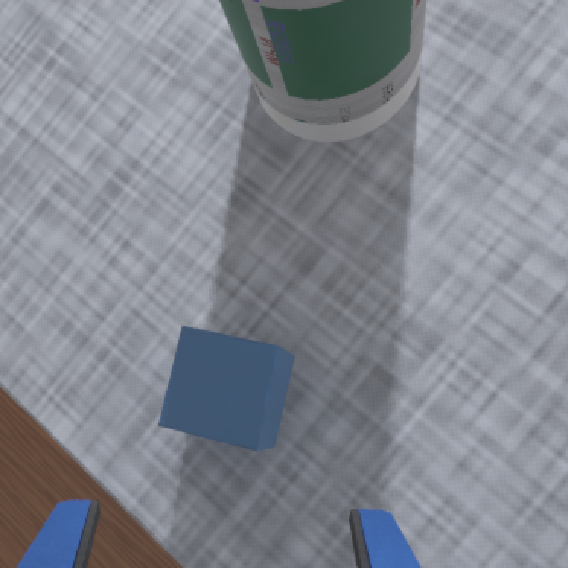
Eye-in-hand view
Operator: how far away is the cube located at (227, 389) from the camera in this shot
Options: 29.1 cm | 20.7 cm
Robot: 20.7 cm
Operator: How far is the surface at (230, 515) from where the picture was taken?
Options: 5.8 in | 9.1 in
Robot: 9.1 in
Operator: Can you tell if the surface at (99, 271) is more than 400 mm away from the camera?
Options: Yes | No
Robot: No
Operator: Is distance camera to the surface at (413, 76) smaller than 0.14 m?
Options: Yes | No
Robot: No
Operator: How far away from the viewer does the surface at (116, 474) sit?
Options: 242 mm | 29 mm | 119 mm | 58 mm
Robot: 242 mm
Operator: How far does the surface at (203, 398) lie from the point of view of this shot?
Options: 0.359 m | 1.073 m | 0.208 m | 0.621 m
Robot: 0.208 m
